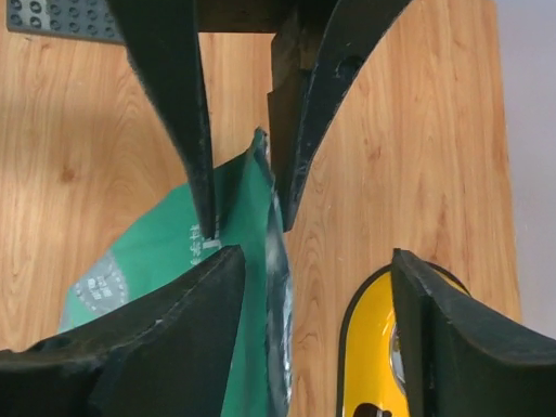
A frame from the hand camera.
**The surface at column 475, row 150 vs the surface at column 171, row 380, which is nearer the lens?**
surface at column 171, row 380

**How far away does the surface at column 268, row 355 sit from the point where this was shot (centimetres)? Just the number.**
15.7

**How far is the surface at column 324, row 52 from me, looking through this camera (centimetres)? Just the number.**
13.0

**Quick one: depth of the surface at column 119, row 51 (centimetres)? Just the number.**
50.8

